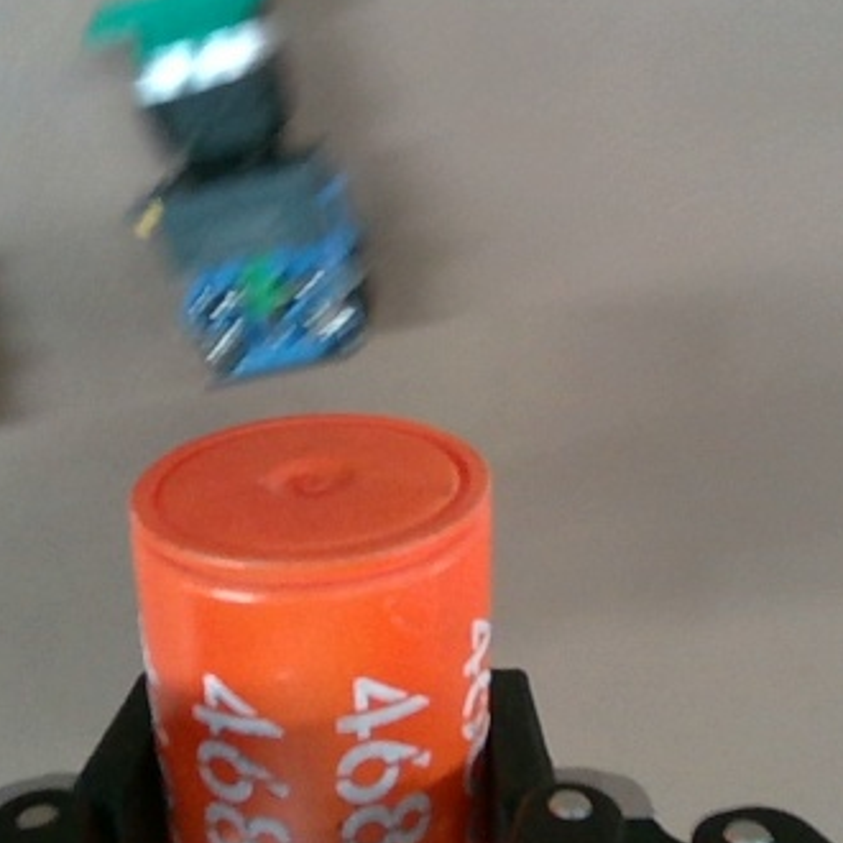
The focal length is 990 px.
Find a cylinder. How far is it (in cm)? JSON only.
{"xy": [312, 553], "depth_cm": 11.0}
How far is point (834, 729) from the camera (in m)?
0.25
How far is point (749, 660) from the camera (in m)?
0.25
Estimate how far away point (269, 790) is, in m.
0.12
